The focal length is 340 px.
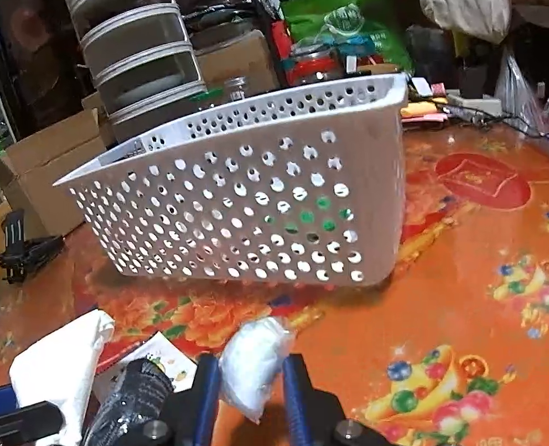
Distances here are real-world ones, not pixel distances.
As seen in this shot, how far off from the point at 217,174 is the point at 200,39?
100.6 cm

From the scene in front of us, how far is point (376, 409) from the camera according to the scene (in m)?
0.15

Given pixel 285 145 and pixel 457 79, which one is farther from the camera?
pixel 457 79

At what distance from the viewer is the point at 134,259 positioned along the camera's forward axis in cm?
29.3

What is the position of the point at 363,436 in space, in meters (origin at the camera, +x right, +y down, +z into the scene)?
(0.024, 0.053, 0.072)

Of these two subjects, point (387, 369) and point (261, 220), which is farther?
point (261, 220)

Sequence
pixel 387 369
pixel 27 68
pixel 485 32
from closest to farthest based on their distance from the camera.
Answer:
pixel 387 369
pixel 485 32
pixel 27 68

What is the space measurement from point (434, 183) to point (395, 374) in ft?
0.86

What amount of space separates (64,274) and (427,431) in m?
0.45

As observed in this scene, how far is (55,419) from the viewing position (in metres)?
0.12

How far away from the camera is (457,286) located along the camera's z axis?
0.21 metres

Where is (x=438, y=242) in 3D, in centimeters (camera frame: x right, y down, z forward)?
(13.6, 1.2, 25.8)

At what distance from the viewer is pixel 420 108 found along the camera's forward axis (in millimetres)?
566

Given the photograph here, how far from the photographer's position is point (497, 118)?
53.4 centimetres

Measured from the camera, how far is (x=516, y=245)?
227 millimetres

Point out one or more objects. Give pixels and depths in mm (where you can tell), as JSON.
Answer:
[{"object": "roll", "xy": [127, 407], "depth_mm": 130}, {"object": "cloth", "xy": [60, 377], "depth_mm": 142}, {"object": "printed card", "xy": [165, 360]}]

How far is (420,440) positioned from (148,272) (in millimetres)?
263

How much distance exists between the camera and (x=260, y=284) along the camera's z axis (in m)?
0.27
